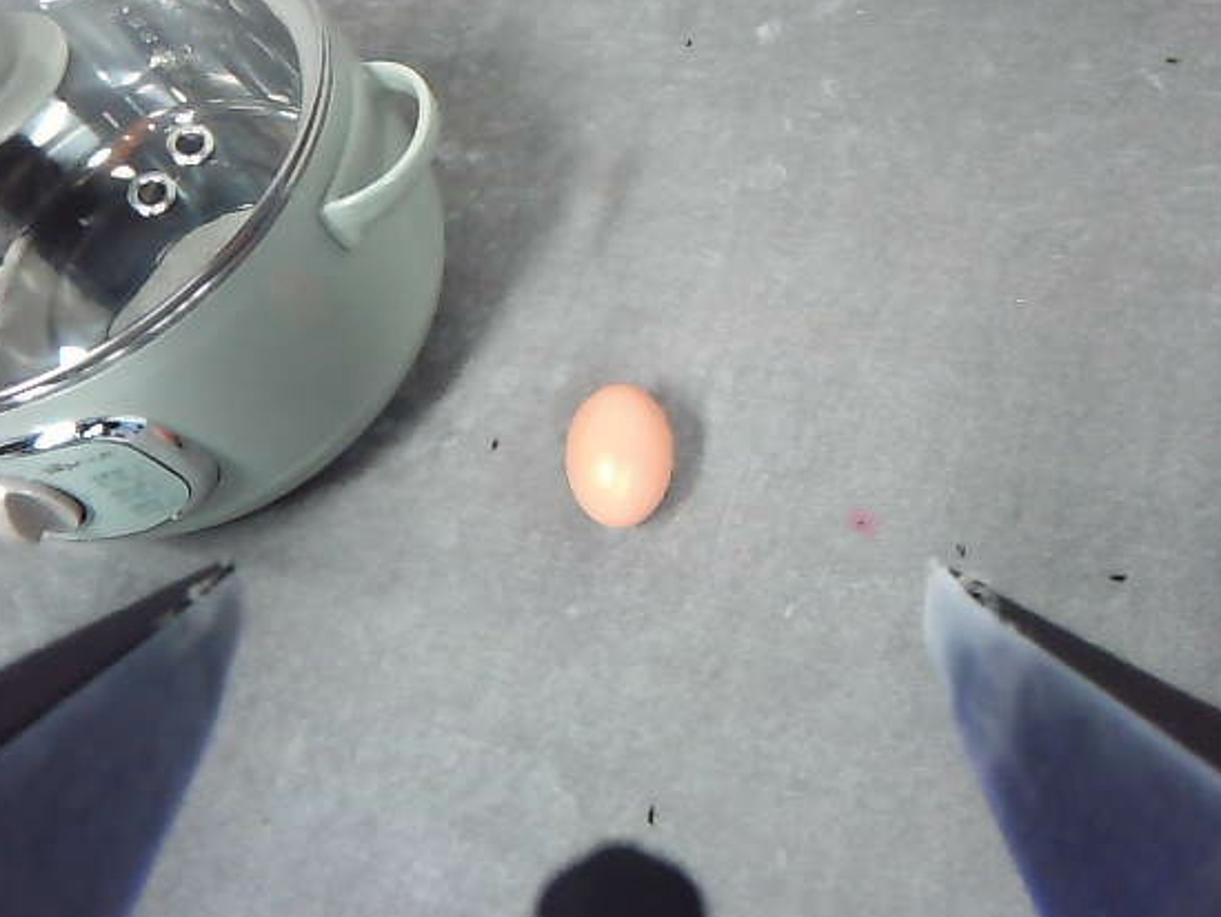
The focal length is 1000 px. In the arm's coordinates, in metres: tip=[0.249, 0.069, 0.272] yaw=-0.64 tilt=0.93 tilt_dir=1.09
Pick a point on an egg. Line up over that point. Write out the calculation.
Egg: pixel (620, 456)
Going straight down, the gripper lands at: (758, 871)
Error right in the picture ≈ -0.040 m
Error up in the picture ≈ 0.139 m
Picture right, in the arm's axes = (cos(yaw), sin(yaw)) = (cos(-0.64), sin(-0.64)) = (0.802, -0.597)
Picture up, in the arm's axes = (-sin(yaw), cos(yaw)) = (0.597, 0.802)
Move = error right × picture right + error up × picture up = -0.040 × (0.802, -0.597) + 0.139 × (0.597, 0.802) = (0.051, 0.135) m
New position = tip + move = (0.249, 0.069) + (0.051, 0.135) = (0.300, 0.204) m
Distance to move = √(0.051² + 0.135²) = 0.144 m
Lined up before moving (within 0.02 m)? 0.144 ≥ 0.02, so no
